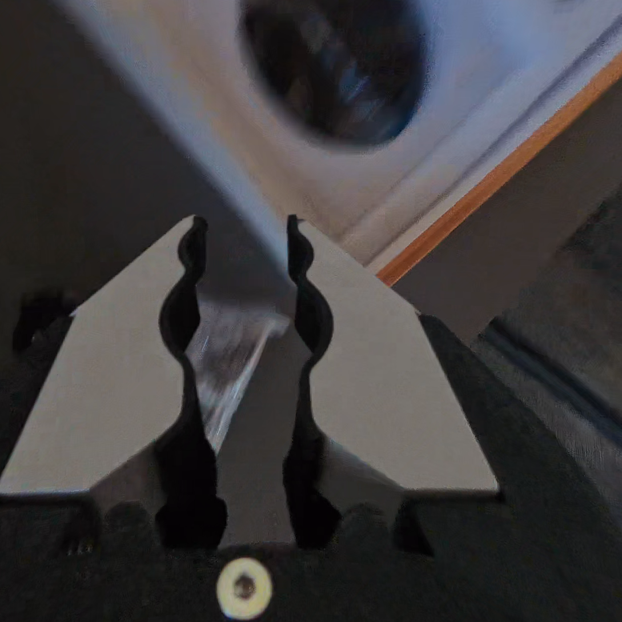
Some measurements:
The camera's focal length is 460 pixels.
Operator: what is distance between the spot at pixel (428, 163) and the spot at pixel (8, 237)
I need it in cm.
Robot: 20.7
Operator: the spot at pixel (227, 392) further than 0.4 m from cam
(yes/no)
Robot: no
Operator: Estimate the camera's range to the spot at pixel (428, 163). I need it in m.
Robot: 0.200
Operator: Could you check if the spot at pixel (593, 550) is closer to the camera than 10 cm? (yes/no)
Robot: yes
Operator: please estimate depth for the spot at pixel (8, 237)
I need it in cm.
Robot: 21.4
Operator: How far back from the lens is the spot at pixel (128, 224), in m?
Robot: 0.230
